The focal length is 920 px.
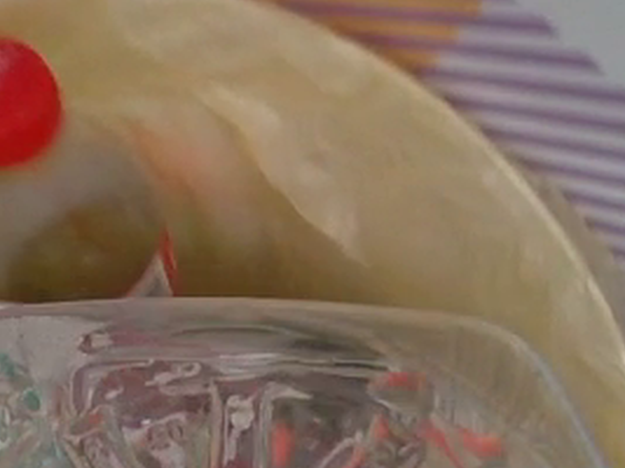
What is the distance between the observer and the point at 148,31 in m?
0.24

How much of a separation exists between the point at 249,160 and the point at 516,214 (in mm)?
84

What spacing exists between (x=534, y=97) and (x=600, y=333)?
6.1 cm

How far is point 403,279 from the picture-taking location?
0.28 m

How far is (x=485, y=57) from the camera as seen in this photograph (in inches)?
9.14

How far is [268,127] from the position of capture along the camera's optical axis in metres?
0.27

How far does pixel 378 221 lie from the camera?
0.28 m

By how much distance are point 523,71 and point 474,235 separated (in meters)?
0.05

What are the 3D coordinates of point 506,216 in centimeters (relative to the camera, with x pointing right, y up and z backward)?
(5.0, 0.5, -24.7)

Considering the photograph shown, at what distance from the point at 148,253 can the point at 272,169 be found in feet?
0.19

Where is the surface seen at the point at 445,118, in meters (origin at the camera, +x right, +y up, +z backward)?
(0.034, 0.030, -0.243)

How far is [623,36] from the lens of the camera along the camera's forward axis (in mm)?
205

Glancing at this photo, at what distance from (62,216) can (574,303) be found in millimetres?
149

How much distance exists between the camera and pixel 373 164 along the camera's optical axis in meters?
0.26

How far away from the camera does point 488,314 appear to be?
266mm

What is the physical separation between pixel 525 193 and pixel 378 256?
0.06 m

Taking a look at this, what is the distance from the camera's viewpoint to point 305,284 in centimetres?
32.1

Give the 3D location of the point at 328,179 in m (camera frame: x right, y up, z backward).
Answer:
(0.004, 0.016, -0.273)
